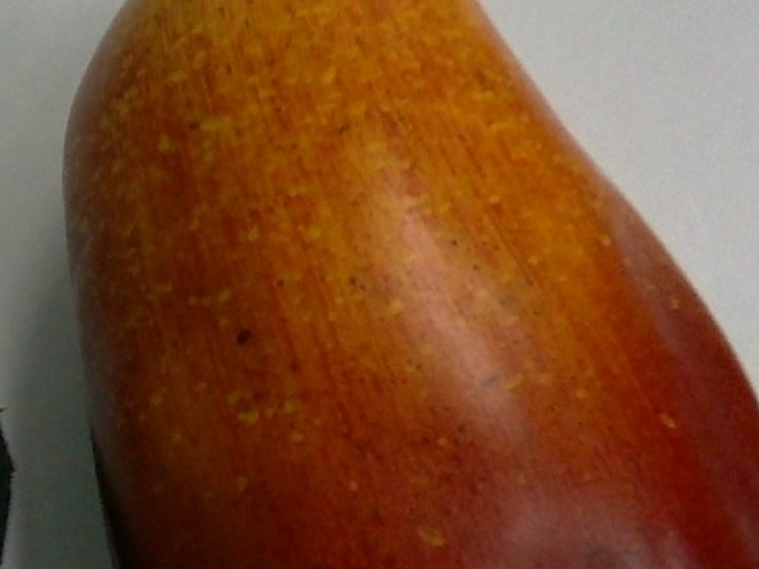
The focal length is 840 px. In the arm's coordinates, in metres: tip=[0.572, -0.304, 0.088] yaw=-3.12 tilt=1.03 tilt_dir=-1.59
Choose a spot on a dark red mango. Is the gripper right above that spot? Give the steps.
Dark red mango: pixel (410, 387)
Spot straight below the gripper: (337, 447)
Error right in the picture ~ 0.001 m
Error up in the picture ~ -0.007 m (as if seen from straight overhead; perspective puts the point's pixel above the landing spot)
Picture right, in the arm's axes = (cos(yaw), sin(yaw)) = (cos(-3.12), sin(-3.12)) = (-1.000, -0.022)
Picture up, in the arm's axes = (-sin(yaw), cos(yaw)) = (0.022, -1.000)
Move = error right * picture right + error up * picture up = 0.001 * (-1.000, -0.022) + (-0.007) * (0.022, -1.000) = (-0.001, 0.007) m
Target = tip + move = (0.572, -0.304) + (-0.001, 0.007) = (0.571, -0.297) m
Distance to move = sqrt((-0.001)**2 + 0.007**2) = 0.007 m
Lined up (within 0.02 m)? 0.007 < 0.02, so yes
